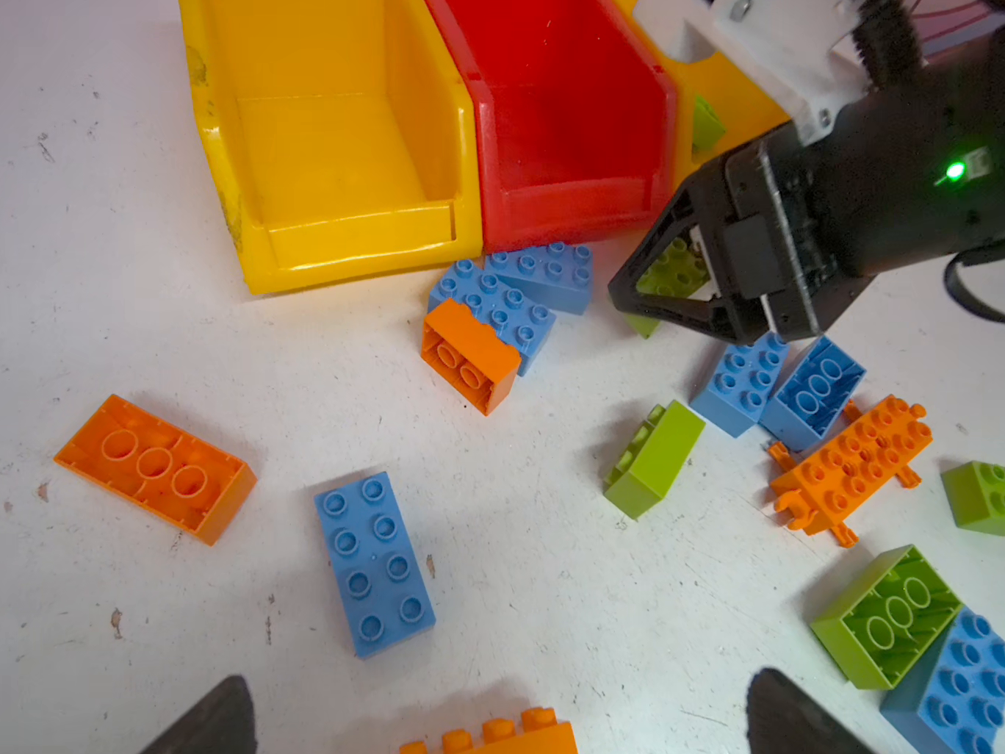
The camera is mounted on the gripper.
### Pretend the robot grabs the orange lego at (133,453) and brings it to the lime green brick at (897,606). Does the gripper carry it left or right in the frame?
Right.

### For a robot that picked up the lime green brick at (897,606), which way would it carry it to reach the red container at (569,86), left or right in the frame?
Left.

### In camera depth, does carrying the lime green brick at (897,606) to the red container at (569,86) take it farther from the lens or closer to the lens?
Farther.

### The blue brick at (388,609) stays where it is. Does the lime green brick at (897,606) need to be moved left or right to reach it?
Left.

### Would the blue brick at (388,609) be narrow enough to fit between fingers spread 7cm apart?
Yep.

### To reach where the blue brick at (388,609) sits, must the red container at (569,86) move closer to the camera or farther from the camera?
Closer.

